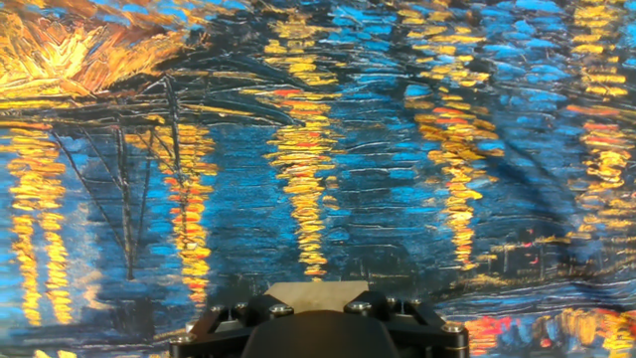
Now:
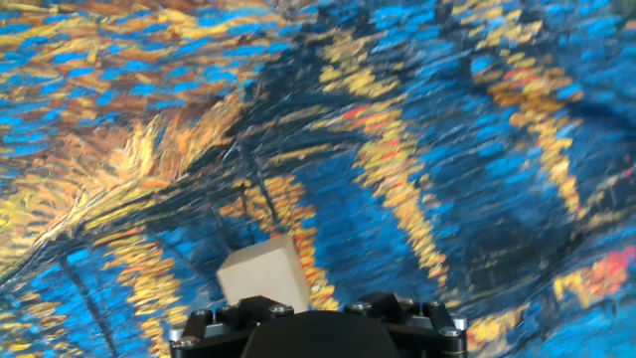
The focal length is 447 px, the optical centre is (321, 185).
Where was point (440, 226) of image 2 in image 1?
[331, 229]
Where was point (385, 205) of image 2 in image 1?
[285, 189]
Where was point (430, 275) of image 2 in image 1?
[306, 273]
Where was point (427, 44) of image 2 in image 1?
[372, 55]
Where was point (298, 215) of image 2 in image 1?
[200, 169]
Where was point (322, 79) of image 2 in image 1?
[266, 49]
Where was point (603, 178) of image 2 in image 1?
[501, 242]
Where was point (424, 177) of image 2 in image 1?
[332, 177]
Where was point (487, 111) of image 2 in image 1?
[410, 138]
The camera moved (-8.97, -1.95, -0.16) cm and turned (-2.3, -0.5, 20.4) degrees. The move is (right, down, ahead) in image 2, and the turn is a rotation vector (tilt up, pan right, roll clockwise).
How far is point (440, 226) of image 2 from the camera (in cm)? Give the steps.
In image 1: (331, 229)
Lens distortion: small
Corrected for the turn = (331, 229) rotated by (2.3, 0.5, -20.4) degrees = (346, 204)
Disparity in x = 346 - 440 = -94 px
Pixels from centre = 346 - 321 = 25 px
Depth = (focal length × move right - pixels from centre × move ahead) / disparity = (447 × (-8.97) - 25 × (-0.16)) / (-94) = (-4009.59 - (-4)) / (-94) = -4005.59 / (-94) = 42.6 cm
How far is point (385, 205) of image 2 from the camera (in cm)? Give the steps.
In image 1: (285, 189)
Lens distortion: small
Corrected for the turn = (285, 189) rotated by (2.3, 0.5, -20.4) degrees = (289, 183)
Disparity in x = 289 - 385 = -96 px
Pixels from centre = 289 - 321 = -32 px
Depth = (focal length × move right - pixels from centre × move ahead) / disparity = (447 × (-8.97) - (-32) × (-0.16)) / (-96) = (-4009.59 - 5.12) / (-96) = -4014.71 / (-96) = 41.8 cm
